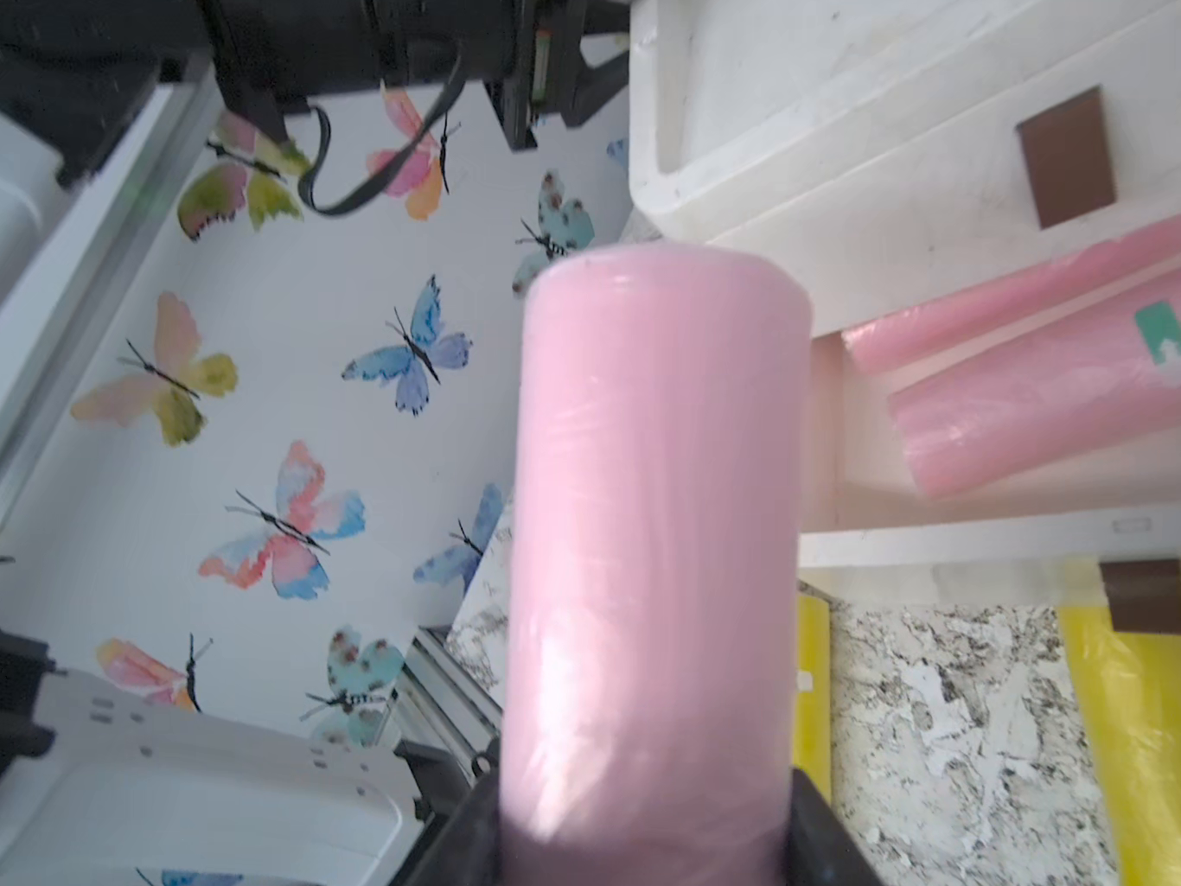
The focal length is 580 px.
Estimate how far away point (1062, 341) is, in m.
0.224
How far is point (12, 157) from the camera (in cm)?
17.1
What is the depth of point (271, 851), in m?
0.297
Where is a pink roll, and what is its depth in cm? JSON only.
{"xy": [665, 333], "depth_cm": 8.0}
